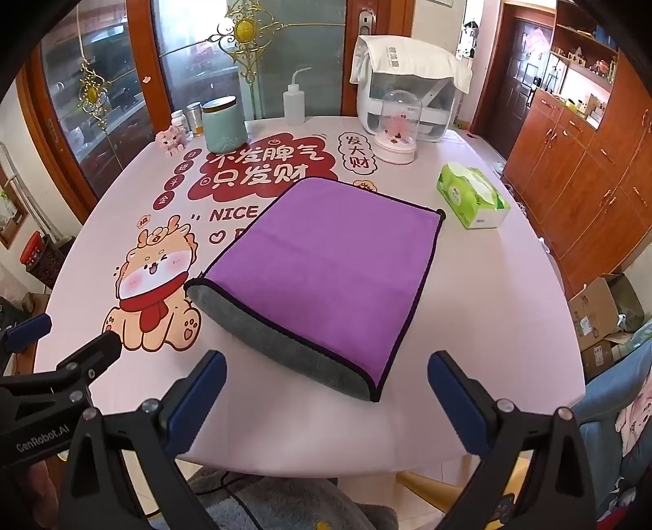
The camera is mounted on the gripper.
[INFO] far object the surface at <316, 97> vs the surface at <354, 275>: The surface at <316, 97>
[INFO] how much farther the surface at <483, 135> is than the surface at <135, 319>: 82.4 in
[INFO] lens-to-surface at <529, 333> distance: 11.9 in
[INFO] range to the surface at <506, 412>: 2.4 in
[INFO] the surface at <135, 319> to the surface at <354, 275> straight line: 13.8 in
